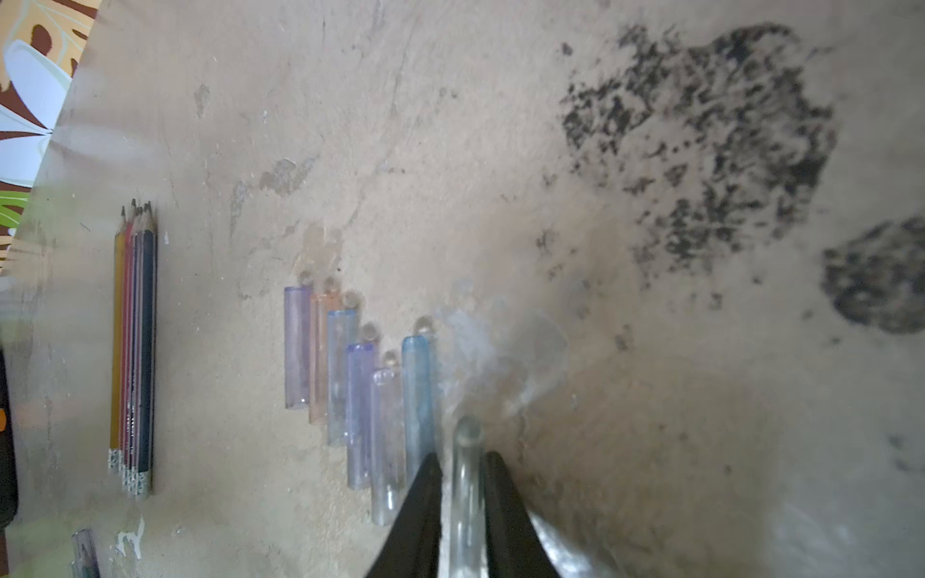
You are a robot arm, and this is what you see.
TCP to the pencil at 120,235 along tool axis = 16.7 centimeters
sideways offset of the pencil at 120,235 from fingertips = left 25.5 centimeters
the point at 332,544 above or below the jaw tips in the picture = below
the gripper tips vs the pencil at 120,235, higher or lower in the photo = lower
